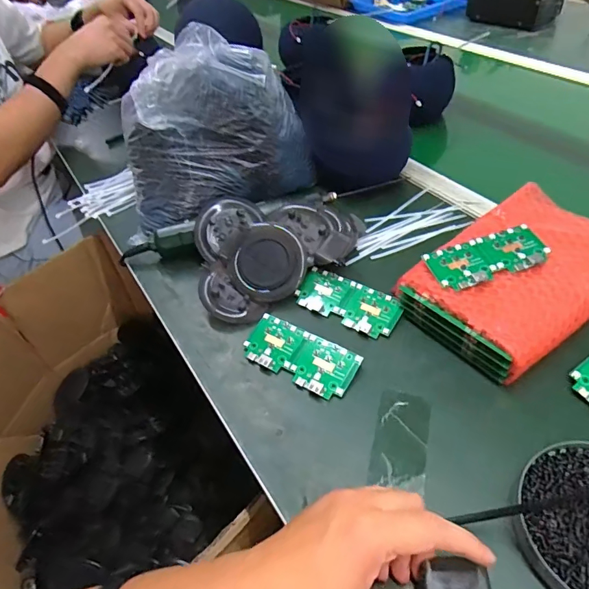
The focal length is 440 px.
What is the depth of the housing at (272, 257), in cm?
50.0
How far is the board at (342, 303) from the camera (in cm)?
48.0
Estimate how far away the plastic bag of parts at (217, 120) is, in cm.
55.8
